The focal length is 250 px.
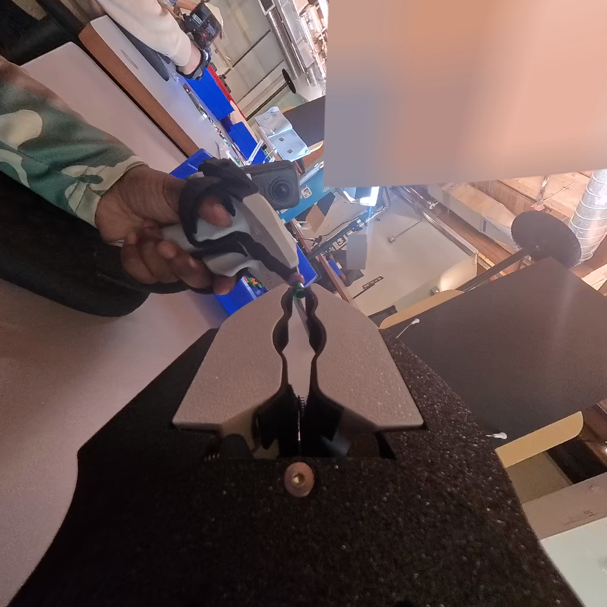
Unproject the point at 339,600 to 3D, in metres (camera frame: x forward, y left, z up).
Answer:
(0.037, -0.005, -0.043)

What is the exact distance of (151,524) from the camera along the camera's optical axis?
0.144 feet

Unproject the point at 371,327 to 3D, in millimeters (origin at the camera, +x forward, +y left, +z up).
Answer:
(97, -26, -9)

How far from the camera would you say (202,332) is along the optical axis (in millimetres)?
276

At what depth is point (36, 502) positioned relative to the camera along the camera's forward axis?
11.1 cm

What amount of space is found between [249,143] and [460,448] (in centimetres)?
170.8

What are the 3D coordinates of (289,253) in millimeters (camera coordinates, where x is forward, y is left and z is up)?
(145, 8, 29)

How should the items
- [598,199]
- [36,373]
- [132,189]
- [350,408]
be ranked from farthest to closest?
1. [598,199]
2. [132,189]
3. [36,373]
4. [350,408]

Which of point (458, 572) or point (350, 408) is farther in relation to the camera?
point (350, 408)

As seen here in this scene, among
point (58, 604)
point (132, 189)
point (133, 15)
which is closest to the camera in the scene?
point (58, 604)

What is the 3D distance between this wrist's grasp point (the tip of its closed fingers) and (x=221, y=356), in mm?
71

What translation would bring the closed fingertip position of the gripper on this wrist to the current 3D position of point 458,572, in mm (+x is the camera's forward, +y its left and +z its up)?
(-105, -26, -50)

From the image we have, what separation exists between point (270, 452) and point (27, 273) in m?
0.186

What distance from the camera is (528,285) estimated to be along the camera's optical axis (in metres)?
0.584

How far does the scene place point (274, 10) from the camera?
15.953 ft

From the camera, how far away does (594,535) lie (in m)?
2.830

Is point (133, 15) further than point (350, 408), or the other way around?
point (133, 15)

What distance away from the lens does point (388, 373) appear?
78 millimetres

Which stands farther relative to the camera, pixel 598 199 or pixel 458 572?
pixel 598 199

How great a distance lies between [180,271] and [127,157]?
0.095 meters

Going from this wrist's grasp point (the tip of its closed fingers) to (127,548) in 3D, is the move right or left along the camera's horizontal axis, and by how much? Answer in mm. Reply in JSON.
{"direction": "left", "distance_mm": 27}

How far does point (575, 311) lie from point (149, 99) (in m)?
0.967

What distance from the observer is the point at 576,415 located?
44.1cm

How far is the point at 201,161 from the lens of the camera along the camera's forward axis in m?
0.321

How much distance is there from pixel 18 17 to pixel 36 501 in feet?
3.479

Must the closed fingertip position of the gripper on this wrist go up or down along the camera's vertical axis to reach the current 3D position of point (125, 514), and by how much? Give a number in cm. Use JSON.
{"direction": "down", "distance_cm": 4.5}

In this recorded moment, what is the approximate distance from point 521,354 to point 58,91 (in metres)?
0.831
